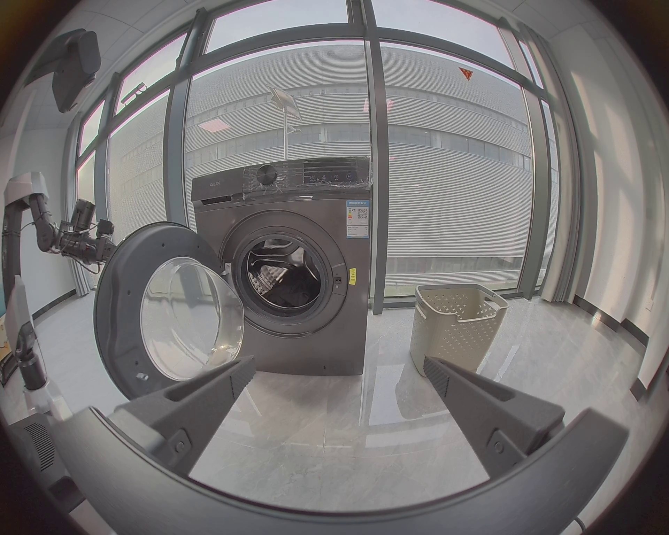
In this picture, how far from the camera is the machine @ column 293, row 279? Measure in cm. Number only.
63.7
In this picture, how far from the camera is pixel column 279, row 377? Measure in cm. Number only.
71.3
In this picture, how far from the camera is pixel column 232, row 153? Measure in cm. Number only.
102.0
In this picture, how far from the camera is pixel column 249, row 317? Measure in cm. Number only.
63.8
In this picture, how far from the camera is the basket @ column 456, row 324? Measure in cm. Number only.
56.3
